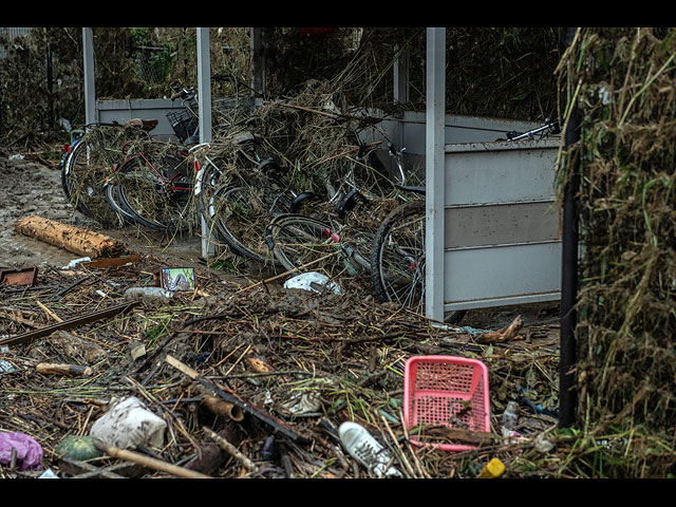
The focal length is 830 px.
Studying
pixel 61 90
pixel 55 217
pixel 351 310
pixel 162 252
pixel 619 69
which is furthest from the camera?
pixel 61 90

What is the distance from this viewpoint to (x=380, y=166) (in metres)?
7.09

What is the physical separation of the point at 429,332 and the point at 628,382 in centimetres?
170

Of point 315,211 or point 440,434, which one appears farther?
point 315,211

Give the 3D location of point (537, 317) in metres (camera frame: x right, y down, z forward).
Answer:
(1.46, 0.47, 6.09)

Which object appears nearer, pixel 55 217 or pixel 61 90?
pixel 55 217

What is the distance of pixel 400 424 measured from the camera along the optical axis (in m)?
3.56

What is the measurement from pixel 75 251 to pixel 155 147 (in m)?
1.48

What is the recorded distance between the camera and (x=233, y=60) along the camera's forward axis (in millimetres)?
11938

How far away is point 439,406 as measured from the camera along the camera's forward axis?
12.3ft

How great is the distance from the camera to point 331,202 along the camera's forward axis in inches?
262

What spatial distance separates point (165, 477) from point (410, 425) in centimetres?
104

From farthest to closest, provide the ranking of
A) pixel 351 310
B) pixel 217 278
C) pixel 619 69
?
pixel 217 278 > pixel 351 310 > pixel 619 69

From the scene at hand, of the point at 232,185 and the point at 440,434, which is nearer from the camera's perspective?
the point at 440,434

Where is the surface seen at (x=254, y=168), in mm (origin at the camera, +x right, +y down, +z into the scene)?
(-718, -727, 7078)

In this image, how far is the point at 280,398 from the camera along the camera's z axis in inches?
148

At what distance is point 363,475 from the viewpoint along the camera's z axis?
3.28m

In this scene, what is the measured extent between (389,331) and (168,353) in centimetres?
120

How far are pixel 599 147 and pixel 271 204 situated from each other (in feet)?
13.8

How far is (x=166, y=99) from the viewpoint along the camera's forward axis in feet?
32.4

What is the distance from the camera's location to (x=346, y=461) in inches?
132

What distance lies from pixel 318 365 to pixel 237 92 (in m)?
5.20

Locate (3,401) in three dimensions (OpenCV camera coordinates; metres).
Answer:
(-1.71, 0.76, 4.24)
